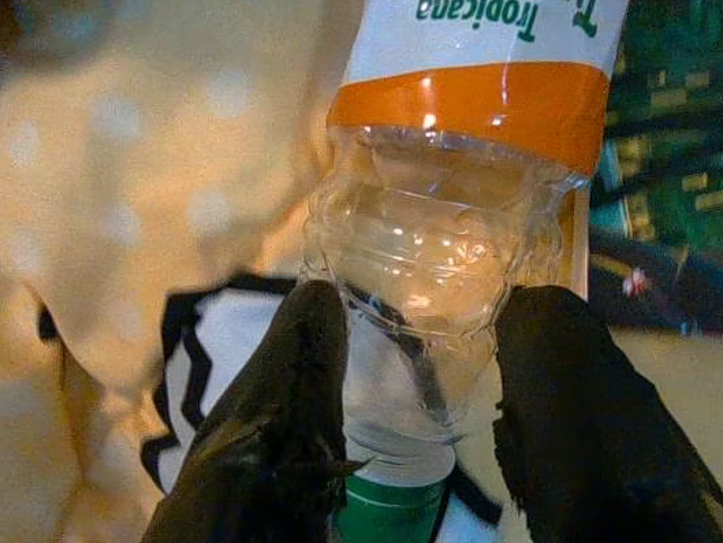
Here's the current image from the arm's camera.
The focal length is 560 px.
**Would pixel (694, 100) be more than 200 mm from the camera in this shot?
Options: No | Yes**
No

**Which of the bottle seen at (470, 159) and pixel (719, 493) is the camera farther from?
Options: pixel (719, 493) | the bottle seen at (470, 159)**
the bottle seen at (470, 159)

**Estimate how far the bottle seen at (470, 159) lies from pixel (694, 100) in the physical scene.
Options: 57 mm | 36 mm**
57 mm

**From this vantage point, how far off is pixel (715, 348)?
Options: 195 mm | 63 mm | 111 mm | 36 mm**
111 mm

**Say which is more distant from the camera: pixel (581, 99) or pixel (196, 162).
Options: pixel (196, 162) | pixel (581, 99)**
pixel (196, 162)

